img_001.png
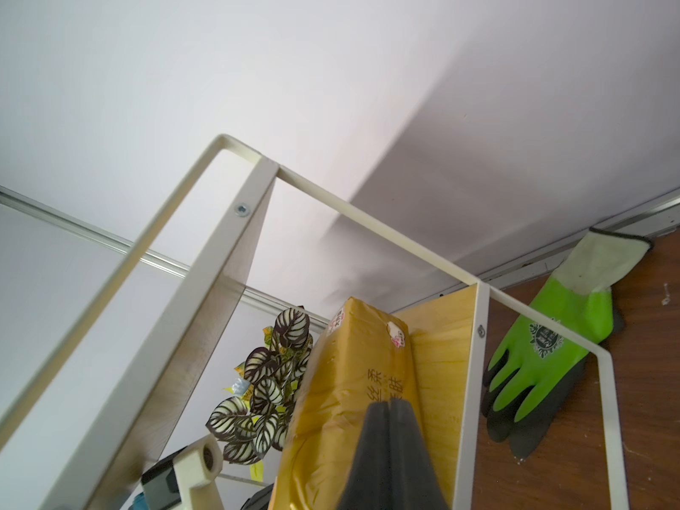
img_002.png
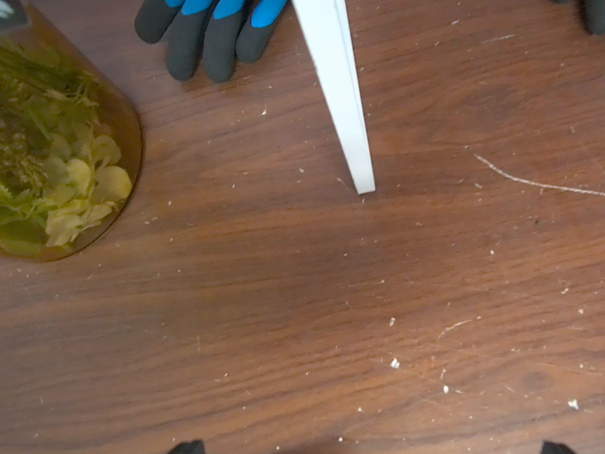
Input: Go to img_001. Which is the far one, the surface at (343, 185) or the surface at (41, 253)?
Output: The surface at (41, 253)
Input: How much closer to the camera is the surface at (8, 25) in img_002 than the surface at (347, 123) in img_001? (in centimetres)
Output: 20.7 cm
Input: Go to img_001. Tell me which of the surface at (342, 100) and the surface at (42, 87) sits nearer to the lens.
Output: The surface at (342, 100)
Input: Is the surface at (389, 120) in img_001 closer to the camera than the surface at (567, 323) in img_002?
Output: No
